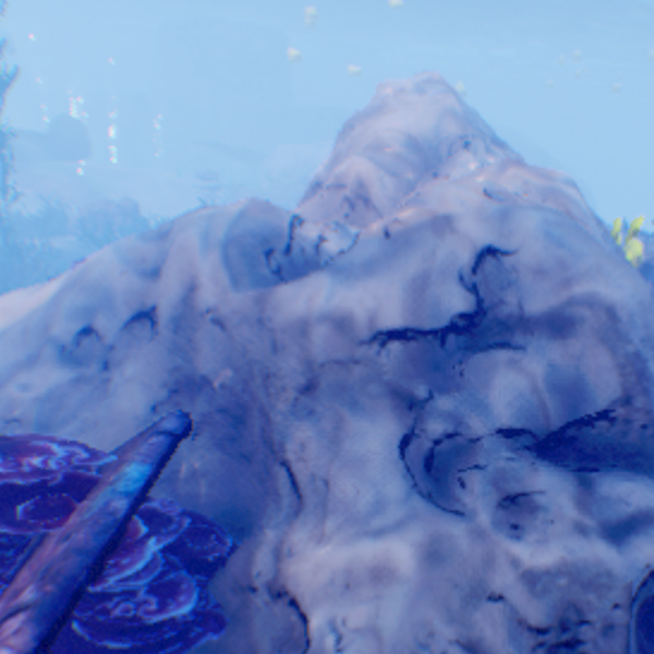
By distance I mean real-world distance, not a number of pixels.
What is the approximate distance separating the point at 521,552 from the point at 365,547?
1020mm

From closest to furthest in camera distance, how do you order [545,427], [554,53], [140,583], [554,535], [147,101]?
[554,535], [140,583], [545,427], [147,101], [554,53]

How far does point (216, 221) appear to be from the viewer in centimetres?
772

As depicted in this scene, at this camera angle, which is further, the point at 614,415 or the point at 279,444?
the point at 279,444

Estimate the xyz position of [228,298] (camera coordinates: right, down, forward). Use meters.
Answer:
(-0.79, -0.19, 7.13)

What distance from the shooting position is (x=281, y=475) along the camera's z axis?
19.4ft

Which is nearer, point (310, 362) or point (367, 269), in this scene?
point (310, 362)

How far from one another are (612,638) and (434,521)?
1.40m

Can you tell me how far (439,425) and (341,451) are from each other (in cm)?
74

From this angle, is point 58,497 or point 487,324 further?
point 487,324

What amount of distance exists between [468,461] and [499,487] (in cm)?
36

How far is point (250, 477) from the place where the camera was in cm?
668

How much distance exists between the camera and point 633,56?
55.1 m

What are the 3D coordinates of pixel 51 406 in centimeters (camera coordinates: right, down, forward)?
(-252, 83, 795)

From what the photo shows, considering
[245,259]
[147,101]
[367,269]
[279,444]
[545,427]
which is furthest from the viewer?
[147,101]

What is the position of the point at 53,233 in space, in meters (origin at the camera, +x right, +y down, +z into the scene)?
(-8.05, -2.57, 26.65)

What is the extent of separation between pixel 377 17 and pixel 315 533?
179ft

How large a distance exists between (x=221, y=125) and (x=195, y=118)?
2.05 m

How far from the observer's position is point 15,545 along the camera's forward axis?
5.39 metres

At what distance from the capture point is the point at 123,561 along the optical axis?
5071 mm

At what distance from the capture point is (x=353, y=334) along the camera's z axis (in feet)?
19.6

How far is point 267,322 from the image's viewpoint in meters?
6.69

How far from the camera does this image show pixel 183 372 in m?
7.24
